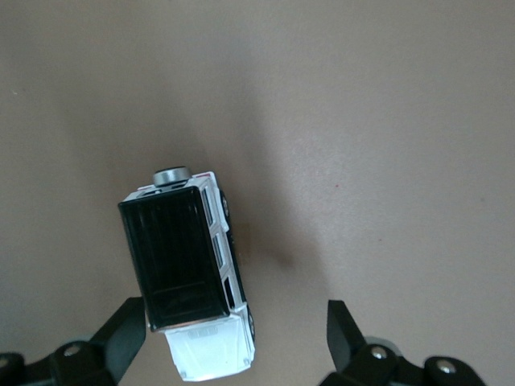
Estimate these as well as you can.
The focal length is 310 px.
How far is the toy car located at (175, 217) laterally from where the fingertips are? Probably 3.0 centimetres to the left.
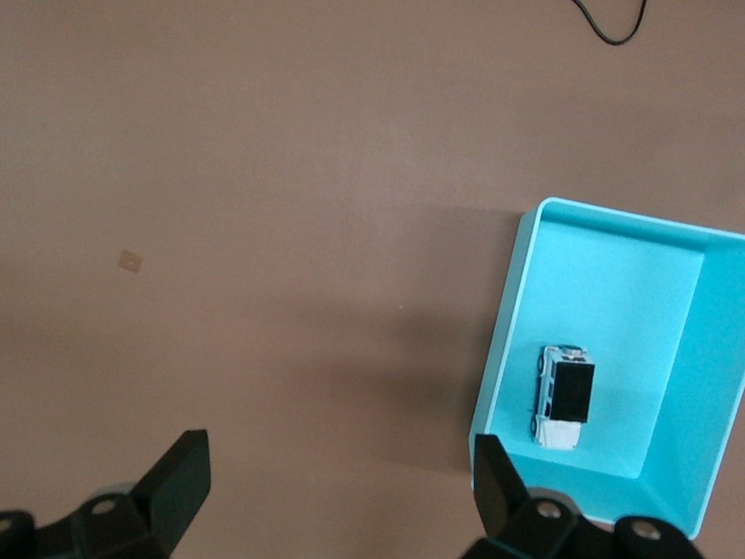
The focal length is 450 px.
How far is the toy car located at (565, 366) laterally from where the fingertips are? Probably 22.8 centimetres to the right.
